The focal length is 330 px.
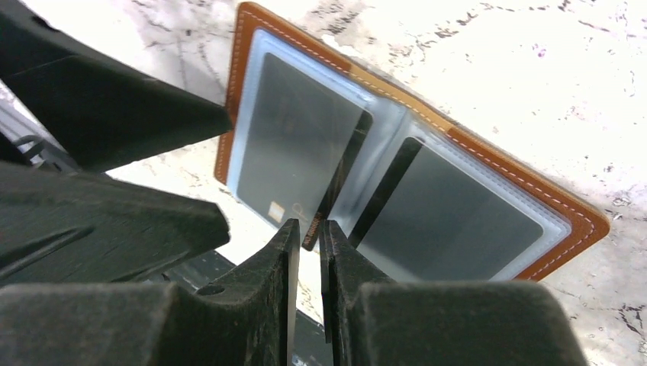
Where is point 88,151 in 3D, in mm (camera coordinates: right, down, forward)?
(-108, -15, 148)

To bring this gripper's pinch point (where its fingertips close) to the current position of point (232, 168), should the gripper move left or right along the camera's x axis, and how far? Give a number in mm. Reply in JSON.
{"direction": "left", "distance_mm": 44}

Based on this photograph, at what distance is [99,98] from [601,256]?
19.9 centimetres

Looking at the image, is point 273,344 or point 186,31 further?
point 186,31

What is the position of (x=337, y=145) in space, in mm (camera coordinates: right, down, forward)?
(5, -16, 135)

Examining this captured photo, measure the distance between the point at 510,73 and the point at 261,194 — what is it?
0.12 metres

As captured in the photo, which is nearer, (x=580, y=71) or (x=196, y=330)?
(x=196, y=330)

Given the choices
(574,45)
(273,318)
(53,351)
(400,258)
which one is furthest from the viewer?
(400,258)

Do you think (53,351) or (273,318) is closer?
(53,351)

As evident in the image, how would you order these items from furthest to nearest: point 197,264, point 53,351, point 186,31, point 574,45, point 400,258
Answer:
point 197,264, point 186,31, point 400,258, point 574,45, point 53,351

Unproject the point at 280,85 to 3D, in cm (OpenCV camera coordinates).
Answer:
(-1.9, -4.2, 13.8)

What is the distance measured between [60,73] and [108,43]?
9.9 centimetres

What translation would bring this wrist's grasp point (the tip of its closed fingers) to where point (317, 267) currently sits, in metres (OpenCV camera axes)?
(0.001, 0.031, 0.048)

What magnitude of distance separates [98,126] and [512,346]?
0.547ft

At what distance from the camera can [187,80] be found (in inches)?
7.25

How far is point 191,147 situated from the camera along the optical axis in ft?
0.69

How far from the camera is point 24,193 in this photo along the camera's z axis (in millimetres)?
74

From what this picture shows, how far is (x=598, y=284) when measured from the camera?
116 mm

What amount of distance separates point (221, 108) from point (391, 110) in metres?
0.08

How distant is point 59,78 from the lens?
0.424 ft

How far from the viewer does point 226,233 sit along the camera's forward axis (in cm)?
10.2

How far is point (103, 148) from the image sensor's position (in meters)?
0.15

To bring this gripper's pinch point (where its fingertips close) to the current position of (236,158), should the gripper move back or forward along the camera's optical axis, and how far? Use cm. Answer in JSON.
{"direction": "forward", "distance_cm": 2.4}

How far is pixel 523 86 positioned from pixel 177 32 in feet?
0.53

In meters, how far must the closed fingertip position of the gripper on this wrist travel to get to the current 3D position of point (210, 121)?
0.07

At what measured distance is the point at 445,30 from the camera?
106 mm

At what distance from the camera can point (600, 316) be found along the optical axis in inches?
4.73
